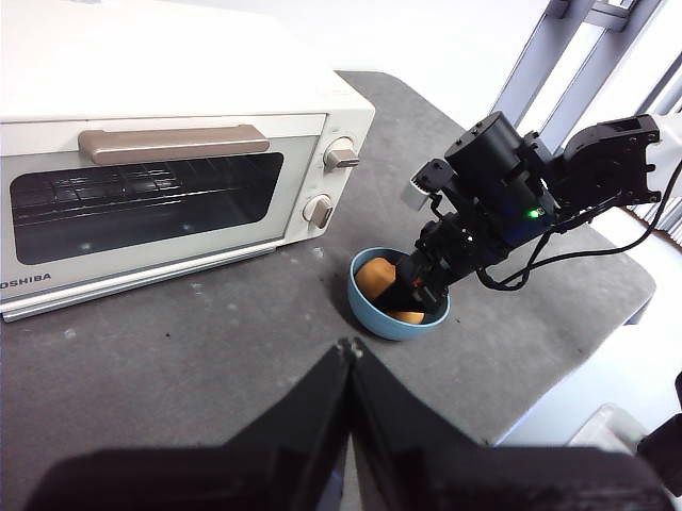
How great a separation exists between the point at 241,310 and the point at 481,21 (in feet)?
3.917

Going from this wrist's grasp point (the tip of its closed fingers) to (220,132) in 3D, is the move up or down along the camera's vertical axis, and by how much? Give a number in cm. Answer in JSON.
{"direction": "up", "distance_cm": 12.6}

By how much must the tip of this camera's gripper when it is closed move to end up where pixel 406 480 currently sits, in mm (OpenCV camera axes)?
(6, -1, -61)

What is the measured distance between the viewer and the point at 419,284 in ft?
1.669

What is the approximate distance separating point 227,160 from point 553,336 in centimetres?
49.1

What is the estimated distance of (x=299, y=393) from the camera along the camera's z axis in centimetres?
9.7

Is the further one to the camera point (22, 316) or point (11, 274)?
point (22, 316)

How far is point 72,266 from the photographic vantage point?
15.72 inches

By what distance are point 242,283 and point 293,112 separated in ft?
0.661

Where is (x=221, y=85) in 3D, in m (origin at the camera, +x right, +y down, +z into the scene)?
(-0.105, -0.141, 0.401)

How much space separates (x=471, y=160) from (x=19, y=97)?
1.112 feet

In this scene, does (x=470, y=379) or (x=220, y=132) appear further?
(x=470, y=379)

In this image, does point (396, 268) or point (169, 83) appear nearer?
point (169, 83)

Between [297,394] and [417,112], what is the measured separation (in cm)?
105.9

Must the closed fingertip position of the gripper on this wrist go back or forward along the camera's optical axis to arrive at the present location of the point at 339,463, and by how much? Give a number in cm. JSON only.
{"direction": "back", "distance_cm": 2.1}

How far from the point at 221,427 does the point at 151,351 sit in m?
0.094

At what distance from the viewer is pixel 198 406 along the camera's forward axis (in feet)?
1.353

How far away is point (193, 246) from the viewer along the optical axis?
47.5 centimetres

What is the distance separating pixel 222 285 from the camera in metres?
0.518

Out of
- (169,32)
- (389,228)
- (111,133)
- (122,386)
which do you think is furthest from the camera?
(389,228)

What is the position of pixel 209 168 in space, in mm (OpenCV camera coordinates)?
(-121, -76, 421)

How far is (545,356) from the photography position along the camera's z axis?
62.5cm

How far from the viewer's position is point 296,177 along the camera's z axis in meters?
0.493

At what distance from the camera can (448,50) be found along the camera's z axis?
133.2 centimetres

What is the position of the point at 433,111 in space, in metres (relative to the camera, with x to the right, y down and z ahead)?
(0.195, -0.336, 1.124)

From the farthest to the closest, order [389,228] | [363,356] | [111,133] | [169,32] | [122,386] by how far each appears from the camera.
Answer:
[389,228] > [169,32] > [122,386] > [111,133] > [363,356]

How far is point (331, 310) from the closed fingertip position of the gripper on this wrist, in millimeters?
428
